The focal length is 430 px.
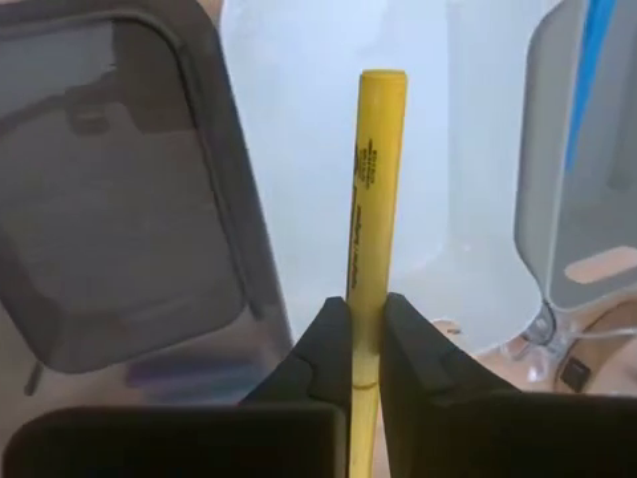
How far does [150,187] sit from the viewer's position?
219mm

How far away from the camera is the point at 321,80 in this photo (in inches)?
8.77

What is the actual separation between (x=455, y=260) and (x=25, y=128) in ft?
0.810

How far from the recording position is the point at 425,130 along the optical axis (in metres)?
0.251

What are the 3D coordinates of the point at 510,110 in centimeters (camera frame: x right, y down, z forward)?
(9.4, -6.3, 21.1)

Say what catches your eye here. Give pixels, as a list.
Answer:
- yellow marker about mid-length (360, 348)

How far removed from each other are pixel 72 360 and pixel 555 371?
41.6cm

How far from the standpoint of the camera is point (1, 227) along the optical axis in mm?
205

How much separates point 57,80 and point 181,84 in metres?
0.052

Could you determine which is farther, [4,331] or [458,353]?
[4,331]

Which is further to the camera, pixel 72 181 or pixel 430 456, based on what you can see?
pixel 72 181

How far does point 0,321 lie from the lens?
0.732 feet

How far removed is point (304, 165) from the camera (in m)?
0.239

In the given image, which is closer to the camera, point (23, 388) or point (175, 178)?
point (175, 178)

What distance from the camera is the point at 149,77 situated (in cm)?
19.8

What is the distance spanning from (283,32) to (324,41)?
0.071 feet

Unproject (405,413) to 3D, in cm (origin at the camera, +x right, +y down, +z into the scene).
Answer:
(1.5, 2.9, 7.2)

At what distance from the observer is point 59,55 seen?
18.3 centimetres
